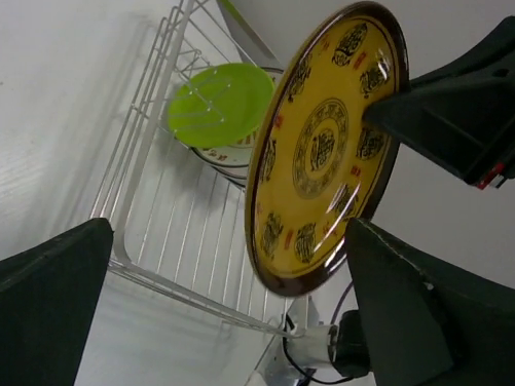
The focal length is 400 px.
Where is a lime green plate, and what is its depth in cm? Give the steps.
Pixel: (214, 110)
Edge pixels: (171, 130), (271, 80)
Apparent size = √((271 − 171)² + (130 − 80)²) = 112 px
True size ≈ 14.5 cm
Distance from the camera = focal length × true size / apparent size = 400 × 14.5 / 112 = 51.8 cm
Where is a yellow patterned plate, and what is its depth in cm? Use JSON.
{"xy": [322, 165], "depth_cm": 21.8}
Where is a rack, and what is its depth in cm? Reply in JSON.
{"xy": [173, 211], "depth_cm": 52.0}
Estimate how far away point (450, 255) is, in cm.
81.7
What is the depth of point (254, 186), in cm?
17.3
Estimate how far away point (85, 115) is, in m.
0.449
